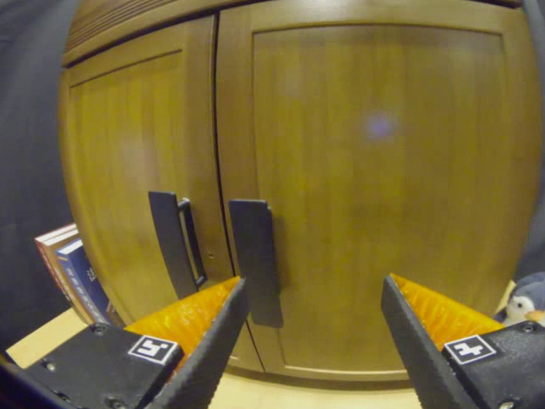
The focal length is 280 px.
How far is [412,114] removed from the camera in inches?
6.63

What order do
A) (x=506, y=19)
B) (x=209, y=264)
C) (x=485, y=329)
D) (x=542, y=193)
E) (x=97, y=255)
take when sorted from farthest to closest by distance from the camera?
(x=542, y=193) > (x=97, y=255) > (x=209, y=264) > (x=506, y=19) > (x=485, y=329)

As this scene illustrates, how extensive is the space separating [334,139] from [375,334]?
240mm

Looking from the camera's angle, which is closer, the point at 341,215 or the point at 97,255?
the point at 341,215

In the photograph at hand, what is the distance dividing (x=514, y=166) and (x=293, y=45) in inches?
8.48

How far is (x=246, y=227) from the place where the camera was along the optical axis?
0.733ft

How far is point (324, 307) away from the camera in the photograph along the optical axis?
10.14 inches

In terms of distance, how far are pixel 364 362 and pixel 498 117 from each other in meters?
0.347

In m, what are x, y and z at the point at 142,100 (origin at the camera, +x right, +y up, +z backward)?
(-0.138, 0.114, -0.236)

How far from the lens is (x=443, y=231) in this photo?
19.2 centimetres

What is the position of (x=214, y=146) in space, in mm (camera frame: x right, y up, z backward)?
(-52, 56, -229)

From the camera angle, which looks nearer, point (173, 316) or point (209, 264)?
point (173, 316)

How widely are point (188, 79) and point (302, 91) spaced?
0.358ft

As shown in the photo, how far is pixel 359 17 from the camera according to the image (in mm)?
152

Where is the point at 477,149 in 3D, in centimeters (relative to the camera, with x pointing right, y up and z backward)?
(15.7, 4.4, -16.0)

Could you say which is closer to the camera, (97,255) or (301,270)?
(301,270)

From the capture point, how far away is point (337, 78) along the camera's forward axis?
176 millimetres

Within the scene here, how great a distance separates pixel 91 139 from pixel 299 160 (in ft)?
0.876

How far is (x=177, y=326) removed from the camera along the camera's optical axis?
4.09 inches

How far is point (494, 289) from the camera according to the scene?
0.193 meters

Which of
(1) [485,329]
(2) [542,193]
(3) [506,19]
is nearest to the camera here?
(1) [485,329]

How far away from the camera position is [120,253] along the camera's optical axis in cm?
33.1

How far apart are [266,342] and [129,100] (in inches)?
14.20
